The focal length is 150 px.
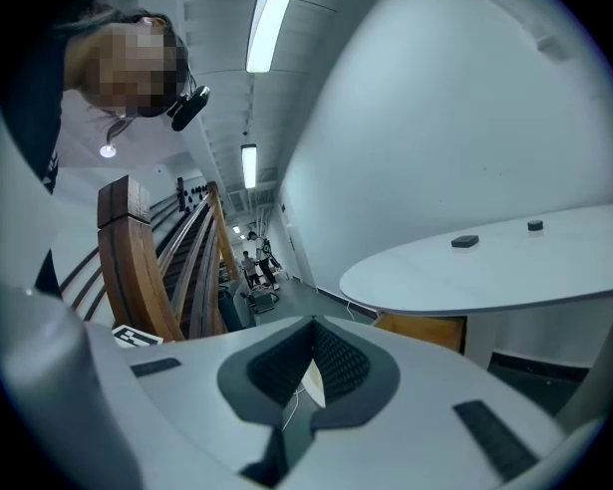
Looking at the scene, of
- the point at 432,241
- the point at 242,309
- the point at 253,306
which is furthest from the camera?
the point at 253,306

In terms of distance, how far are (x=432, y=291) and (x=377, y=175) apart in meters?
0.892

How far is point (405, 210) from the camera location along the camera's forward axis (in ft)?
2.527

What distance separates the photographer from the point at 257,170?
2839 mm

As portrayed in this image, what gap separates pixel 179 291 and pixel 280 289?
2.989 m

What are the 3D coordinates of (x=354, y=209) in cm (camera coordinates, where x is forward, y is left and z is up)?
(120.6, -40.3, 29.9)

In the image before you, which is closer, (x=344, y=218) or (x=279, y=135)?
(x=344, y=218)

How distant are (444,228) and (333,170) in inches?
40.88

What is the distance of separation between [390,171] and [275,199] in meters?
3.118

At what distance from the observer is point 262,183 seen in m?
3.017

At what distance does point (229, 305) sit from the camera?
1.487 meters

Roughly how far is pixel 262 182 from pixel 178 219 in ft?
8.452

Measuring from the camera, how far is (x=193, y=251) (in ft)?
3.077

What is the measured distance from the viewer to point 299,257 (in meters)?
3.128

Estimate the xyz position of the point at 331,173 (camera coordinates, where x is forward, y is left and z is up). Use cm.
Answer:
(133.2, -23.5, 68.2)

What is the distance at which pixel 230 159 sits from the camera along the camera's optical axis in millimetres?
2222

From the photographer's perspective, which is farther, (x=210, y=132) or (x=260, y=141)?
(x=260, y=141)

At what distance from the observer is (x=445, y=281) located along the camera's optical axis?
0.217 m

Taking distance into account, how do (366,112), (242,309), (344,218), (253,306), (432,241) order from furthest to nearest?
(253,306), (242,309), (344,218), (366,112), (432,241)

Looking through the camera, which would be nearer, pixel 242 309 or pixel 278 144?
pixel 242 309

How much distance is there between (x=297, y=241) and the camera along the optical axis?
2.939m

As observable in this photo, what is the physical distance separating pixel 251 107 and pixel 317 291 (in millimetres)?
2966

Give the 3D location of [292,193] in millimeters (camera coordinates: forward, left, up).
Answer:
(2420, 237, 858)
